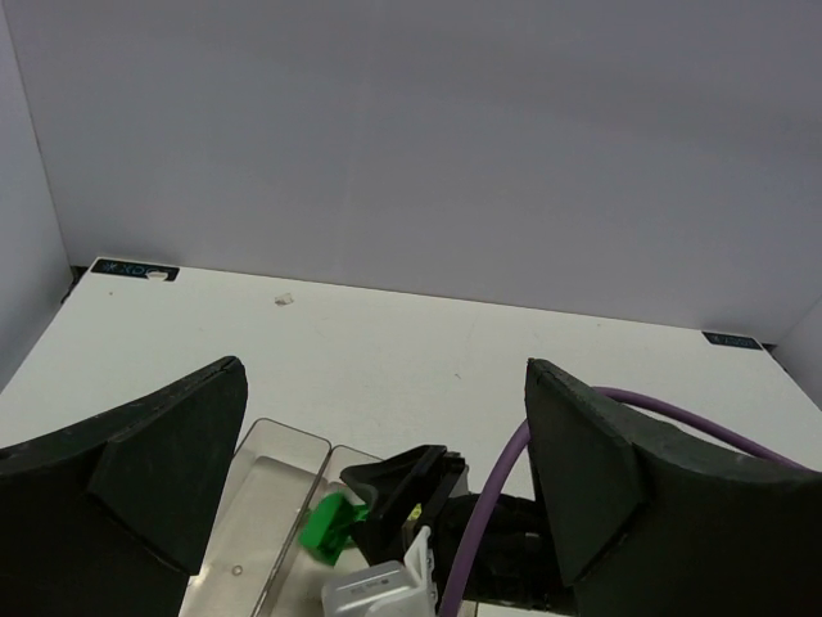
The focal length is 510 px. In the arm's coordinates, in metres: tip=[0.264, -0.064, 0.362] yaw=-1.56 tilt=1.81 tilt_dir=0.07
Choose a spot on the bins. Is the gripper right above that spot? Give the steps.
Bins: at (276, 469)
Spot straight below the gripper: below the picture
Error right in the picture ≈ -0.049 m
Error up in the picture ≈ 0.206 m
Picture right, in the arm's axes = (cos(yaw), sin(yaw)) = (cos(-1.56), sin(-1.56)) = (0.011, -1.000)
Picture up, in the arm's axes = (-sin(yaw), cos(yaw)) = (1.000, 0.011)
Move = error right × picture right + error up × picture up = -0.049 × (0.011, -1.000) + 0.206 × (1.000, 0.011) = (0.205, 0.051) m
Target = tip + move = (0.264, -0.064) + (0.205, 0.051) = (0.469, -0.013) m
Distance to move = √(0.205² + 0.051²) = 0.211 m
Lined up (within 0.02 m)? 0.211 ≥ 0.02, so no
